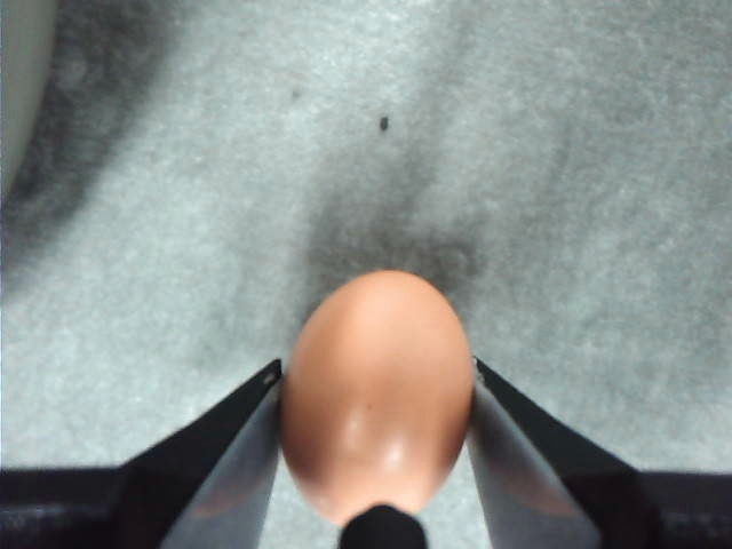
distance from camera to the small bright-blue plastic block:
small bright-blue plastic block not found
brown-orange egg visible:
true
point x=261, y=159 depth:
14.1cm
